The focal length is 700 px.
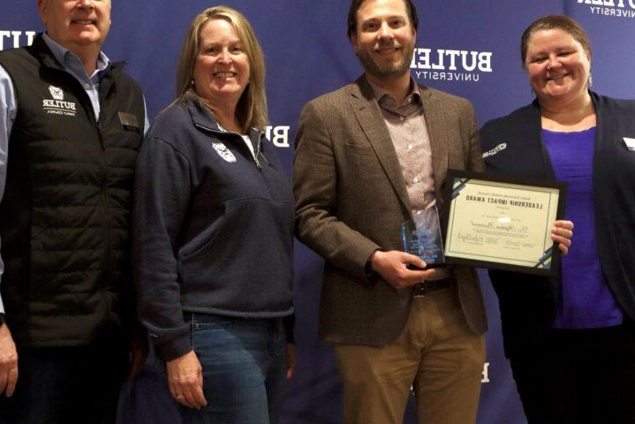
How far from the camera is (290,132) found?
2593 mm

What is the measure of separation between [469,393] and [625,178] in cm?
76

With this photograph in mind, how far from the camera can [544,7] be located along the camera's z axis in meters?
2.96

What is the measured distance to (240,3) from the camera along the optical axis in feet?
8.32

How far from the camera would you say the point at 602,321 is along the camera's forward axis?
2.03 meters

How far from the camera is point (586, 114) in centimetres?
220

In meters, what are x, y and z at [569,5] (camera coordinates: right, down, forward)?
(1.06, -0.87, 2.98)

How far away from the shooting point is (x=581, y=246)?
6.74 ft

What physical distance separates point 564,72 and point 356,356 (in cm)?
106

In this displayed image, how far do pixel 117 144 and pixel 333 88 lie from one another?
1.12m

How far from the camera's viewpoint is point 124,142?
1.74m

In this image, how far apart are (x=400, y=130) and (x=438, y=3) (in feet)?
3.22

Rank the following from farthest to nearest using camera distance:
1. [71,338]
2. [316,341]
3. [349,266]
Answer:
[316,341] → [349,266] → [71,338]

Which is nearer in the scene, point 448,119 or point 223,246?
point 223,246

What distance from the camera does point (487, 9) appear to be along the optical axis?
2.86 m

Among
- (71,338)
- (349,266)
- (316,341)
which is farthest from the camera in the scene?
(316,341)

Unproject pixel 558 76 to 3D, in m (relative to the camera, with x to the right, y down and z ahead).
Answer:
(0.73, -0.41, 2.15)

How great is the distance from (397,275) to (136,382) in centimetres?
111

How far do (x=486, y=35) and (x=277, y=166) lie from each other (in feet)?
4.52

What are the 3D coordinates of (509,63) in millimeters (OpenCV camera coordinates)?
(782, -609, 2886)

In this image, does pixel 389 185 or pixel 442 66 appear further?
pixel 442 66

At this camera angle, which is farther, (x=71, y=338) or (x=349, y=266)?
(x=349, y=266)

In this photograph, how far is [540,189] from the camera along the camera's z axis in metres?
1.94
